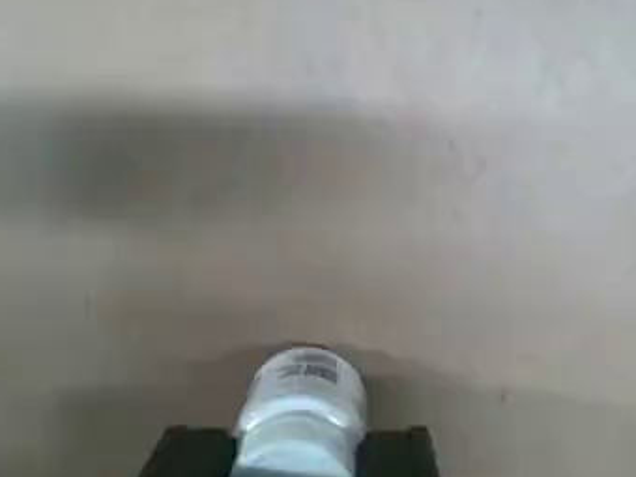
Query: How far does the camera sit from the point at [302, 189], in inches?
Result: Approx. 7.7 inches
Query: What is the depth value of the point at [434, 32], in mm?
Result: Approx. 187 millimeters
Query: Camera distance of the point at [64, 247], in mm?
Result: Approx. 201 millimeters
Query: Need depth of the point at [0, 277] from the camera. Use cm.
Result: Approx. 20.3 centimeters
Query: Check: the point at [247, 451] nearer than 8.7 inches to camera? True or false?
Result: True
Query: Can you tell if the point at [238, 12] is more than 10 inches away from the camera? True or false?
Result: False
